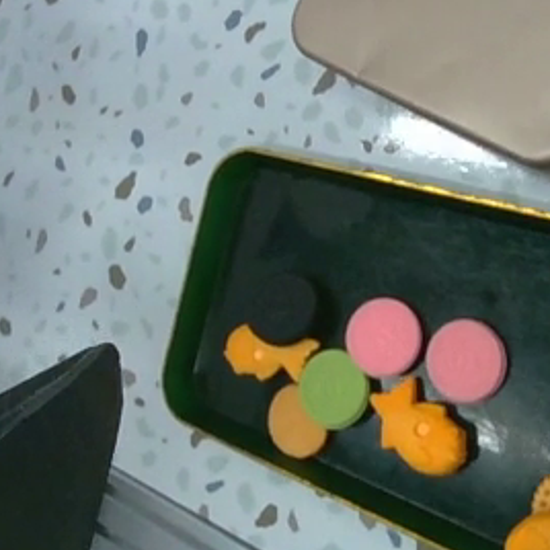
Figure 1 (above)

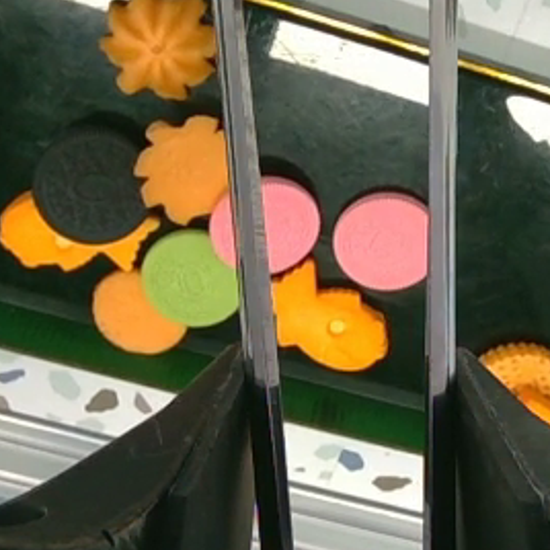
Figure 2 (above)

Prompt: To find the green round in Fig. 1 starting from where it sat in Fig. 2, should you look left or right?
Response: right

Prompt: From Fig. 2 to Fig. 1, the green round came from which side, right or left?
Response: left

